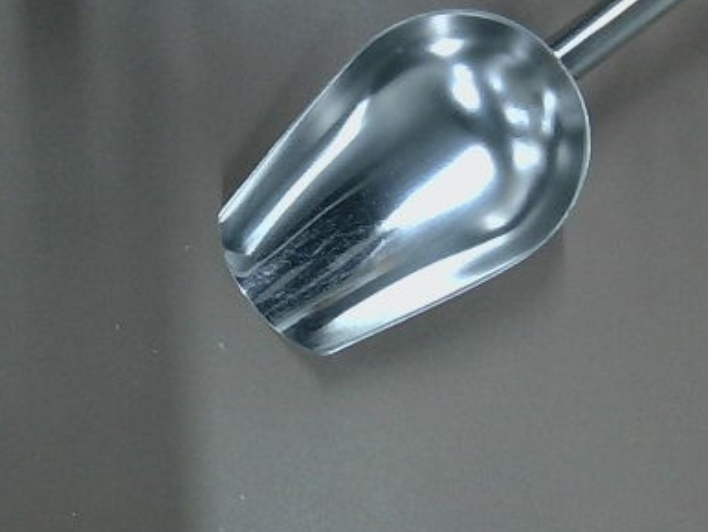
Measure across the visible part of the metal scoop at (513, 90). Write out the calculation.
Actual size ≈ 7.8 cm
Opposite edges: (435, 13), (587, 164)
Apparent size = √((587 − 435)² + (164 − 13)²) = 214 px
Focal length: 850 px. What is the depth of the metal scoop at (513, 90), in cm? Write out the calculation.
Distance = focal length × actual size ÷ apparent size = 850 × 7.8 ÷ 214 = 31.0 cm
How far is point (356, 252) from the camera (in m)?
0.332
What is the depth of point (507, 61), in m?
0.311
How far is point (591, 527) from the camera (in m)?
0.350
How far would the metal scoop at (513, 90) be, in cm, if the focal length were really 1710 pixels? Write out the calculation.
Distance = focal length × actual size ÷ apparent size = 1710 × 7.8 ÷ 214 = 62.3 cm
